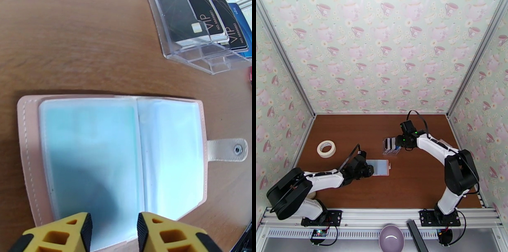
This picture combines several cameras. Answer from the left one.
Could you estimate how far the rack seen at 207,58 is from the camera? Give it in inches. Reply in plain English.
The camera sees the rack seen at 207,58 at a depth of 6.2in.
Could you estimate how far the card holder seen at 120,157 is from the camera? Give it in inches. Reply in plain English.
The camera sees the card holder seen at 120,157 at a depth of 4.2in.
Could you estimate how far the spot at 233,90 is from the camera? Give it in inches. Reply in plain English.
The camera sees the spot at 233,90 at a depth of 9.3in.
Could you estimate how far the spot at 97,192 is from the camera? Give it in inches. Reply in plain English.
The camera sees the spot at 97,192 at a depth of 3.8in.
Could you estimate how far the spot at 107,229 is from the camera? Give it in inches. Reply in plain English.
The camera sees the spot at 107,229 at a depth of 3.8in.
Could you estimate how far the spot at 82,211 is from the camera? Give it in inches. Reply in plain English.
The camera sees the spot at 82,211 at a depth of 3.6in.
